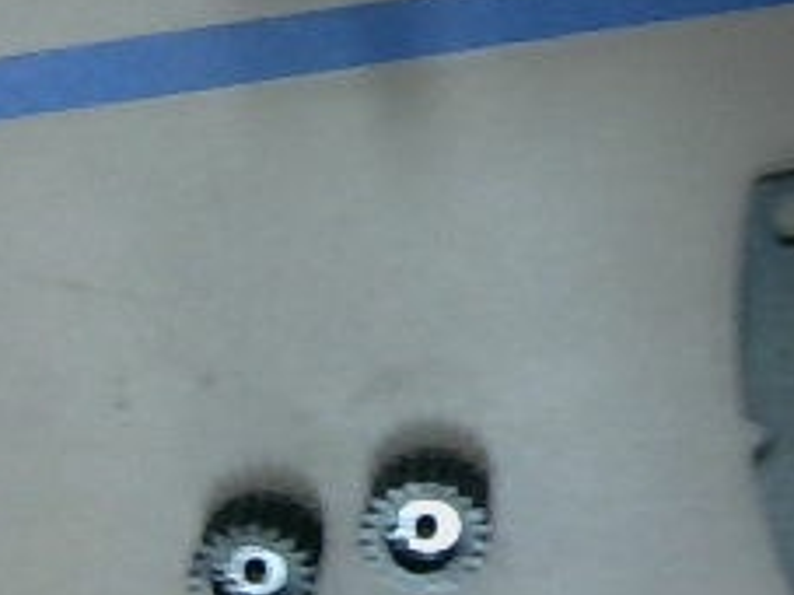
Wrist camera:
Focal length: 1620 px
### Could you tell me the width of the gear at (x=428, y=526)? In centimetres, please. No need to be exact. Answer in JSON.
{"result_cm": 2}

### Depth of the gear at (x=428, y=526) from the viewer? In centimetres, please. No need to be exact. Answer in JSON.
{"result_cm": 27}

